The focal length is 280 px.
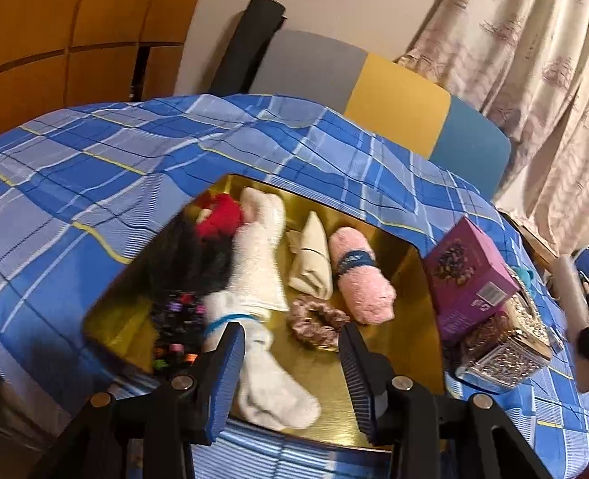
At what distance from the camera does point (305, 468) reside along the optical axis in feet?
0.52

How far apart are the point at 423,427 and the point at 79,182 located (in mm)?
461

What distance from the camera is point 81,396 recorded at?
141 mm

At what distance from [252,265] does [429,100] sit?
1.06 meters

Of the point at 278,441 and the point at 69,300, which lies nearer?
the point at 278,441

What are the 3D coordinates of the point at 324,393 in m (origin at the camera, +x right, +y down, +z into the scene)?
(0.027, 0.132, 0.215)

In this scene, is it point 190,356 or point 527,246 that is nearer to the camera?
point 190,356

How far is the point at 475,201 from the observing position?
77.7cm

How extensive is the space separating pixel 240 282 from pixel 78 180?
12.38 inches

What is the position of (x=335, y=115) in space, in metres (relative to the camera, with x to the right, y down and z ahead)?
(0.126, -0.379, 0.794)

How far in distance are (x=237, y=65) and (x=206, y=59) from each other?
1.071 feet

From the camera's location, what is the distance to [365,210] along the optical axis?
1.671 ft

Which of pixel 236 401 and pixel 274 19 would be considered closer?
pixel 236 401

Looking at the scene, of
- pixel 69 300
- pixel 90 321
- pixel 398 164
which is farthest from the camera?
pixel 398 164

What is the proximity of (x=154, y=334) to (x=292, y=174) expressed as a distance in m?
0.40

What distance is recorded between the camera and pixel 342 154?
69.5 cm

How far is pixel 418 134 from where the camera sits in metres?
0.98

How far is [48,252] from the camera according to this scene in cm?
21.6

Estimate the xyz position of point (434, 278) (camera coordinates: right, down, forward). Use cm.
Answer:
(16.5, 4.4, 29.9)

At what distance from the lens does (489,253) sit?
242mm

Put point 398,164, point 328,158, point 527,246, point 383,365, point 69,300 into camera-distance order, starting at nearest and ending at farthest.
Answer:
point 383,365 < point 69,300 < point 328,158 < point 398,164 < point 527,246

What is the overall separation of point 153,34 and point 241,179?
1.08 m

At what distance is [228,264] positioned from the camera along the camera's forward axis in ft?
0.82
